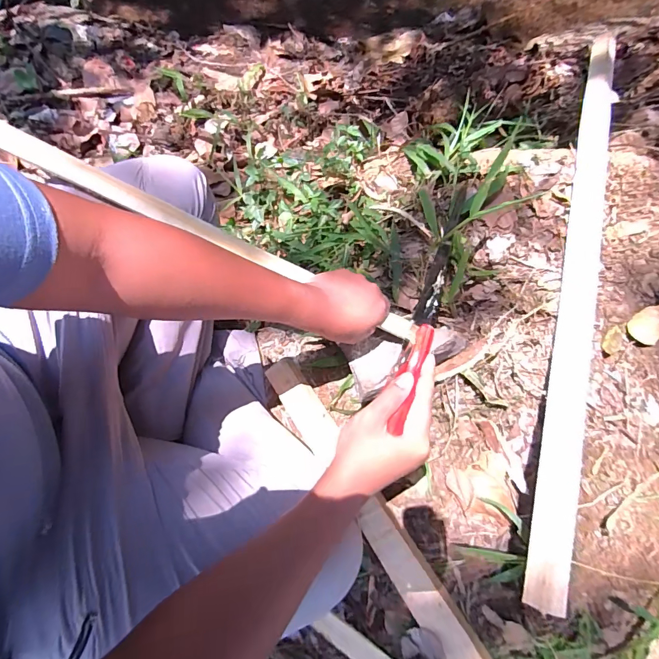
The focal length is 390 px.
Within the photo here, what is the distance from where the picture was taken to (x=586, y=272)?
0.583m

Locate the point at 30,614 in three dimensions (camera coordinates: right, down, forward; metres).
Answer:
(-0.290, 0.275, 0.390)

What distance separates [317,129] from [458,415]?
988 millimetres

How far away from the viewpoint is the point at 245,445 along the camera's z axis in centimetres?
54.6

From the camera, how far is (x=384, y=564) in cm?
57.5

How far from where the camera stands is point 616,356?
1.773 feet

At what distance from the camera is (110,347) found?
1.571 ft

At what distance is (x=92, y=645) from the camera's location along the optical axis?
0.392 m

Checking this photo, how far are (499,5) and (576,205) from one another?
138.9 cm

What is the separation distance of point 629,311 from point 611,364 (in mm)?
84

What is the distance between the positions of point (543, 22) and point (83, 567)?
2106 millimetres

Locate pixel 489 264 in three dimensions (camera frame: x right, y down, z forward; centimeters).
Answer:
(25.2, -10.3, 61.3)

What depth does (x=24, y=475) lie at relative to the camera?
0.340 meters

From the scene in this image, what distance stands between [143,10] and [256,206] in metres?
1.369

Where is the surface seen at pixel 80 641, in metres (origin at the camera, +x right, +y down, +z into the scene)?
(-0.241, 0.301, 0.392)

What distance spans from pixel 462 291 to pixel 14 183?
546mm

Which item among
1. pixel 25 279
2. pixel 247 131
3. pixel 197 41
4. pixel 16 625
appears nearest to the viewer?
pixel 25 279

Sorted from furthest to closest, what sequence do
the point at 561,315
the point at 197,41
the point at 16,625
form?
the point at 197,41
the point at 561,315
the point at 16,625

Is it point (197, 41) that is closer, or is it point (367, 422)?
point (367, 422)

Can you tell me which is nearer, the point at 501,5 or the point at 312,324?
the point at 312,324

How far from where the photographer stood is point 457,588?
565 mm

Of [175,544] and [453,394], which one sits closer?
[175,544]

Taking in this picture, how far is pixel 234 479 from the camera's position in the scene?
1.572ft
